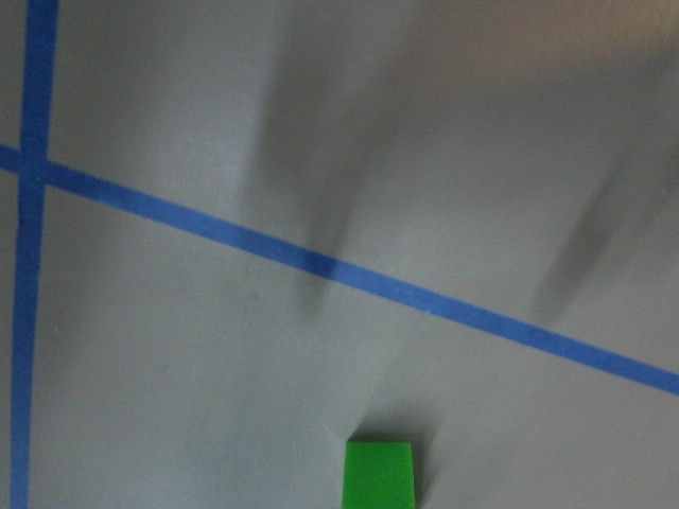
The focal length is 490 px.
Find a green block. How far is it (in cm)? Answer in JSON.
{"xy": [378, 467], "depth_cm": 21.9}
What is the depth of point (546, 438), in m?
0.227
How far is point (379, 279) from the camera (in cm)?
19.4
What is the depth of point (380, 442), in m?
0.231
